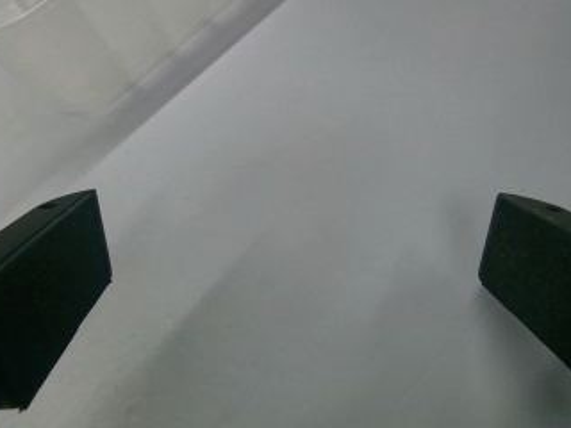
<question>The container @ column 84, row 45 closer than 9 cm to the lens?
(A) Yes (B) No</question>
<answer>(B) No</answer>
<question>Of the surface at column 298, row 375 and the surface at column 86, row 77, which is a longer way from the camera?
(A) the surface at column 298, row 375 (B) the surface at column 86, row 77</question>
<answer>(B) the surface at column 86, row 77</answer>
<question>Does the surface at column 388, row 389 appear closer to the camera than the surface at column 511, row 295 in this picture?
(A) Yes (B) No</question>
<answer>(B) No</answer>
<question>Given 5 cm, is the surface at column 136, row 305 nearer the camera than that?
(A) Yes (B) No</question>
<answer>(B) No</answer>
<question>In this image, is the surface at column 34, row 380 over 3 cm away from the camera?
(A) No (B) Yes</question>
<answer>(B) Yes</answer>
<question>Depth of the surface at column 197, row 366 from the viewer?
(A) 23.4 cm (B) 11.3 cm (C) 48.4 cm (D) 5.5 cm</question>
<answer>(B) 11.3 cm</answer>
